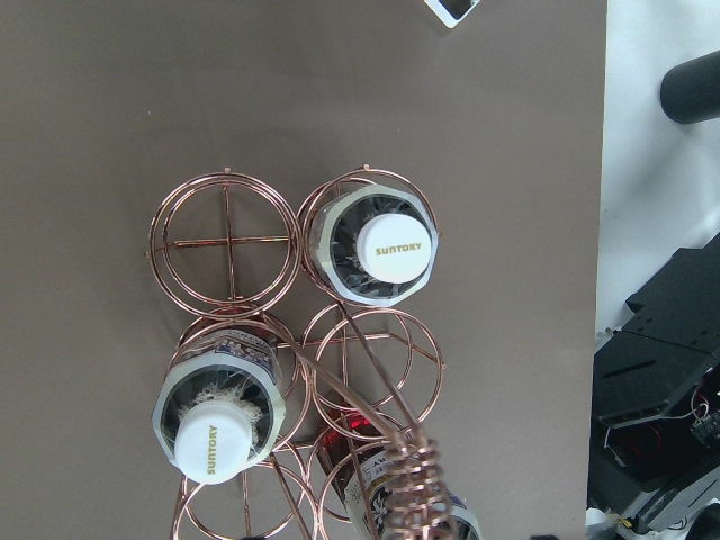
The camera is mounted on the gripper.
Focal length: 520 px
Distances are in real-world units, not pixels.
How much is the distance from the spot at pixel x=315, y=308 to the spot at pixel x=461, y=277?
13.3 centimeters

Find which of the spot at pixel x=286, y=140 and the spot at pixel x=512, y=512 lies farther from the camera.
the spot at pixel x=512, y=512

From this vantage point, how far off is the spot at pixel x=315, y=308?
43.5 centimeters

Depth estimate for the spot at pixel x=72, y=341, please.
39.3 centimeters

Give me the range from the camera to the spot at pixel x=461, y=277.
46.5 centimeters

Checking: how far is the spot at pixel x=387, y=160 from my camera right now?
44.0 centimeters

